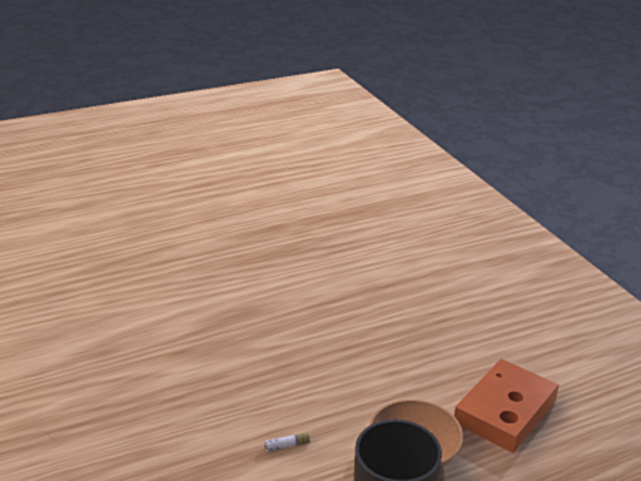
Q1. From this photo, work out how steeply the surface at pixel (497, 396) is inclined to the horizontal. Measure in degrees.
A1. 0

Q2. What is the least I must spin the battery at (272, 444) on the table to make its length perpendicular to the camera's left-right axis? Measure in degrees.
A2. 74

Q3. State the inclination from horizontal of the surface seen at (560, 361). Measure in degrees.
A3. 0

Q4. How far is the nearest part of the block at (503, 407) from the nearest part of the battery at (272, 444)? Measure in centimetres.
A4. 15.0

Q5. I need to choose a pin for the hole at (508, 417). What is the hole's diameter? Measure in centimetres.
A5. 1.9

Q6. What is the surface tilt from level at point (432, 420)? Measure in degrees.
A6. 49

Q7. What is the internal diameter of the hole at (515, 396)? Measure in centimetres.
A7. 1.6

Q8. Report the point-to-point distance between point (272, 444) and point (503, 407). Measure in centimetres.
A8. 23.6

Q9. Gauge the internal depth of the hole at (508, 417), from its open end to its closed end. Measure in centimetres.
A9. 1.4

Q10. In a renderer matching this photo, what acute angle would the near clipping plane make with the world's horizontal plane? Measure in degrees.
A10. 58

